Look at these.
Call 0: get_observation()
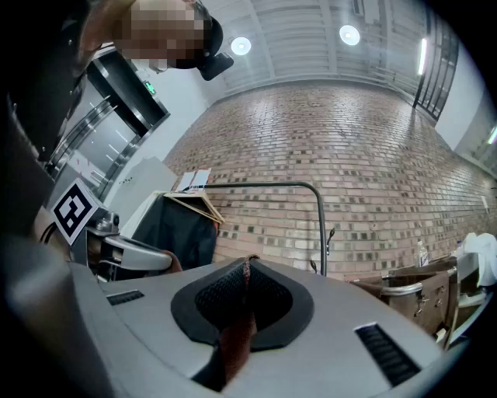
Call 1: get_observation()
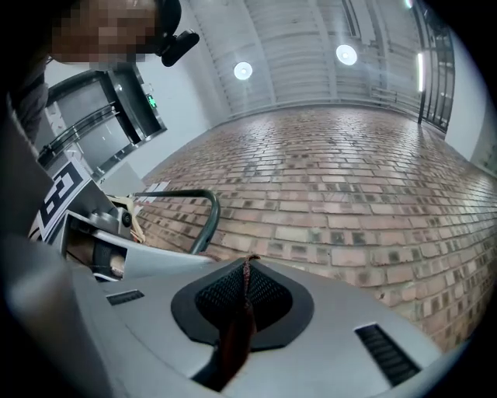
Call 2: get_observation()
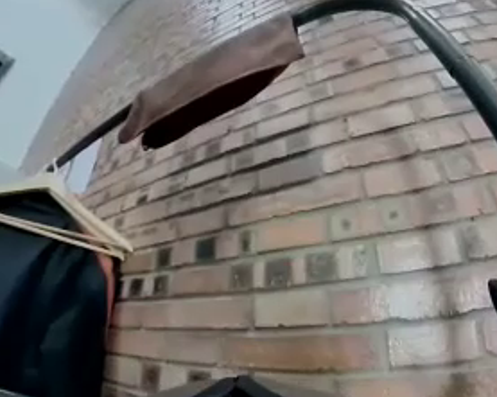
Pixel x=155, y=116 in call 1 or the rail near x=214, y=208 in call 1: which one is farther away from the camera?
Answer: pixel x=155, y=116 in call 1
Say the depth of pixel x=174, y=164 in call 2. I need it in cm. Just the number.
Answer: 67.6
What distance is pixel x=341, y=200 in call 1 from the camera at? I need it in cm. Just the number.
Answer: 39.2
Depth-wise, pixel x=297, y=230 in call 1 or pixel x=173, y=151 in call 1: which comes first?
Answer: pixel x=297, y=230 in call 1
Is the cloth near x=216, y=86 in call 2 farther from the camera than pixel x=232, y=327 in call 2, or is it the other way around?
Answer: pixel x=232, y=327 in call 2
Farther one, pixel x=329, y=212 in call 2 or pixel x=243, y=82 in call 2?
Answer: pixel x=329, y=212 in call 2
